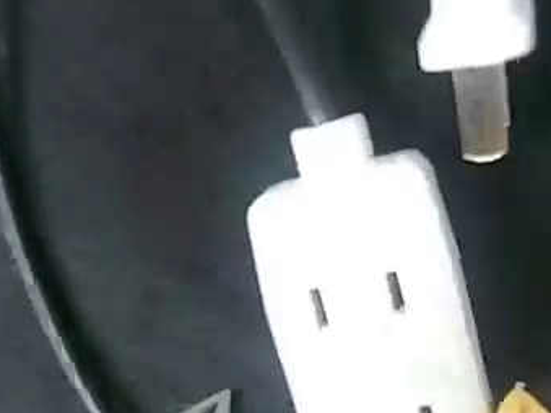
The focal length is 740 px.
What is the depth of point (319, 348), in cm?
11.4
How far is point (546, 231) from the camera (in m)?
0.123
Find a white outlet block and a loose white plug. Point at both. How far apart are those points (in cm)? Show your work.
White outlet block: pixel (368, 335), depth ≈ 11.2 cm
Loose white plug: pixel (475, 18), depth ≈ 9.5 cm
Gap in the image plane ≈ 4.3 cm
Depth gap = 11.2 - 9.5 = 1.7 cm
Distance = √(gap in the image plane² + depth gap²) = √(4.3² + 1.7²) = 4.6 cm
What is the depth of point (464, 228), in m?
0.126
